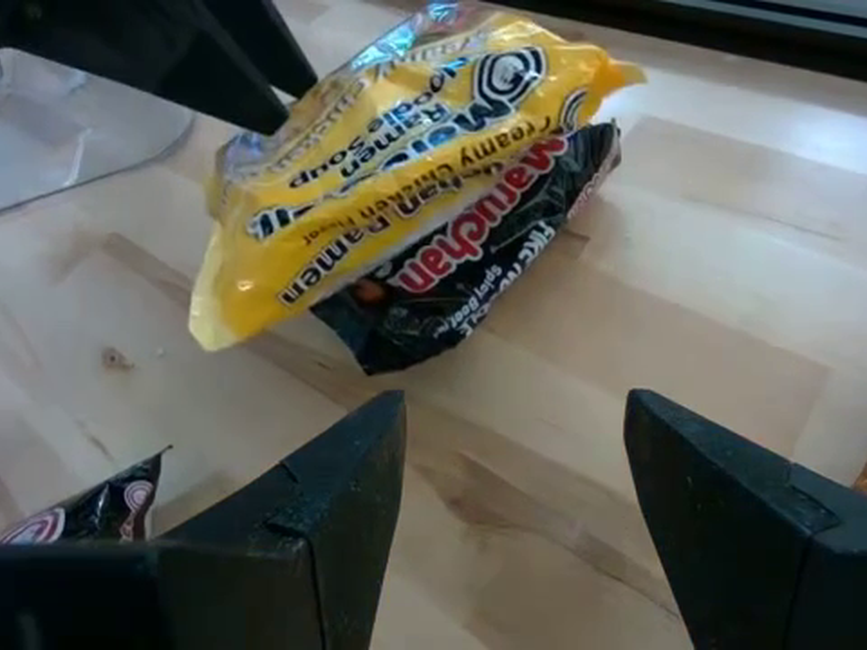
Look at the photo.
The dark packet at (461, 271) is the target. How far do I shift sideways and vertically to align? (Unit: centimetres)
Left: 1.4 centimeters, up: 0.4 centimeters
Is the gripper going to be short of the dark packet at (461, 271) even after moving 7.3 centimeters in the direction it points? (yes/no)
Yes
